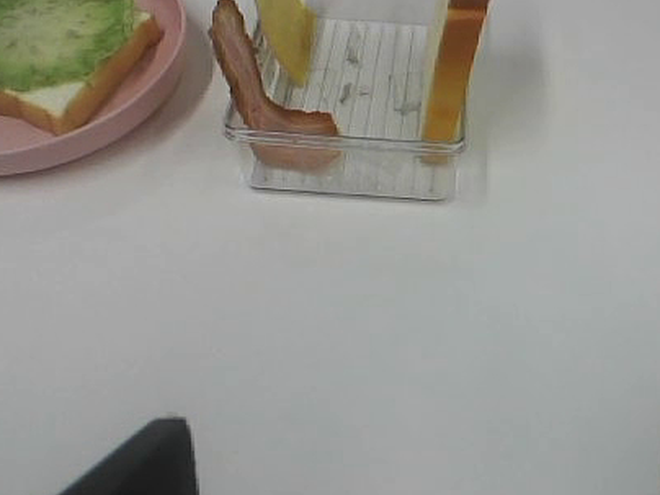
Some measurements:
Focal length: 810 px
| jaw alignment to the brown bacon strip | 9.3 cm to the left; 1.7 cm up. |
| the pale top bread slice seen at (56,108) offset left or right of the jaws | 20.4 cm to the left. |
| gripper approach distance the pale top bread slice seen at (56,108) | 38.0 cm. |
